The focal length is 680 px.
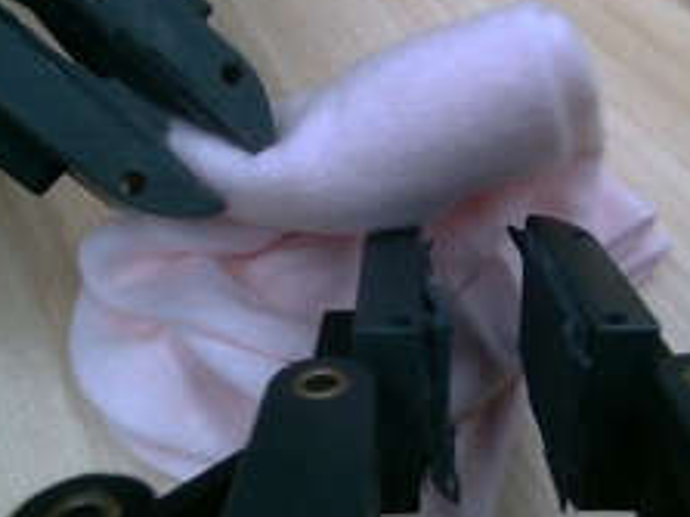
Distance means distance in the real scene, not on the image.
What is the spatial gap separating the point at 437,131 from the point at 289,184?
19mm

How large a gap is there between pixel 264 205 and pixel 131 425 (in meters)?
0.039

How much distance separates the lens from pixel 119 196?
0.088 meters

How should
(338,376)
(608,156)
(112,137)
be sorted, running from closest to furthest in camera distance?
(338,376), (112,137), (608,156)

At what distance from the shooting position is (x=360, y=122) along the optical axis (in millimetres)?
75

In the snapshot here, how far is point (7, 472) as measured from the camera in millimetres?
117

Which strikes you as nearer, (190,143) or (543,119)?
(543,119)

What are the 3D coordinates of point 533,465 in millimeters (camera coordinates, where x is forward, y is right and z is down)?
(101, 29, 31)

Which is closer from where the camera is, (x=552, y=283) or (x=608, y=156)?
(x=552, y=283)

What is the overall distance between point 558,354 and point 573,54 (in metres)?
0.032

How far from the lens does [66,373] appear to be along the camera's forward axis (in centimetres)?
12.4

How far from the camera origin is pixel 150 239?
0.101 metres

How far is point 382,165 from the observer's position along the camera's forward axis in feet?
0.249

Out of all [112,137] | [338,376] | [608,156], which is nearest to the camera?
[338,376]

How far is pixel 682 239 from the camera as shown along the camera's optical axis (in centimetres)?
12.6

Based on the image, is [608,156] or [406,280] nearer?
[406,280]

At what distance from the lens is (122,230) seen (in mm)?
102

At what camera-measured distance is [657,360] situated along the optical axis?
0.064 metres

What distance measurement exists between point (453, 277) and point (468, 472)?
30 millimetres

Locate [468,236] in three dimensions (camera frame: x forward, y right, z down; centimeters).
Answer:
(9.7, 1.8, -0.3)

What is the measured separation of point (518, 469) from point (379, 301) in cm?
4.8

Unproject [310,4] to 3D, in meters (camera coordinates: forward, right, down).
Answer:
(0.159, -0.008, -0.060)
